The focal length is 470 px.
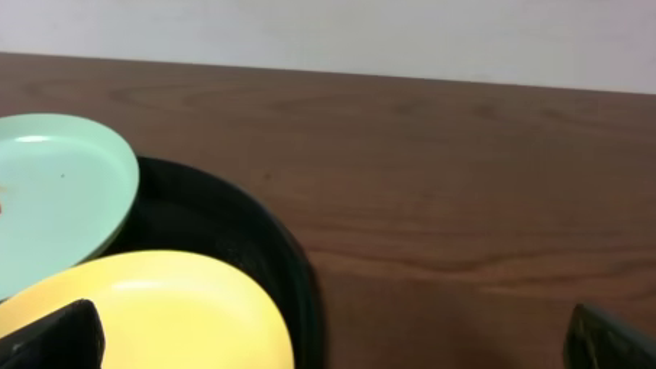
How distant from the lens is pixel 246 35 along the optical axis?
1.891 ft

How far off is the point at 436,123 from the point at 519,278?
0.733ft

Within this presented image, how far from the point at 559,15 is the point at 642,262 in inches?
12.43

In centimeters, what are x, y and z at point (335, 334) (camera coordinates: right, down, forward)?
(0.4, 9.0, 28.4)

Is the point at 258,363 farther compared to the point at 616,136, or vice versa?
the point at 616,136

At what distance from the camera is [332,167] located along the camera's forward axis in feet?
1.41

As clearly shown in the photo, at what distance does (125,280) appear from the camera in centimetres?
29.7

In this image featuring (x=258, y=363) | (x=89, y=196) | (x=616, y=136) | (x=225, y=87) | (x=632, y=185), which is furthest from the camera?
(x=225, y=87)

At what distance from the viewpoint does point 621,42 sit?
0.54 metres

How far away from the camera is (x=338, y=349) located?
0.904ft

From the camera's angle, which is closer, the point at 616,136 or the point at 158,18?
the point at 616,136

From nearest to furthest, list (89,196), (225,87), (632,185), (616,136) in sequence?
(89,196) → (632,185) → (616,136) → (225,87)

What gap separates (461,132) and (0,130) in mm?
422

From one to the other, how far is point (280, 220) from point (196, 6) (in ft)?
1.15

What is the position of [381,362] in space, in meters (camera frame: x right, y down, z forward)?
(0.030, 0.101, 0.269)

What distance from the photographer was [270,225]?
337 millimetres

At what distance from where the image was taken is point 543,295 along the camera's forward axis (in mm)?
314

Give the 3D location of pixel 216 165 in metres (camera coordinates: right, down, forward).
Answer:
(-0.101, -0.017, 0.426)

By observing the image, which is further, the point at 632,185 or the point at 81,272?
the point at 632,185

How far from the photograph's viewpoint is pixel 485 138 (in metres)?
0.48

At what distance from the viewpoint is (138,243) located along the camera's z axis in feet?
1.09

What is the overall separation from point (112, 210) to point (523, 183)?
0.34m
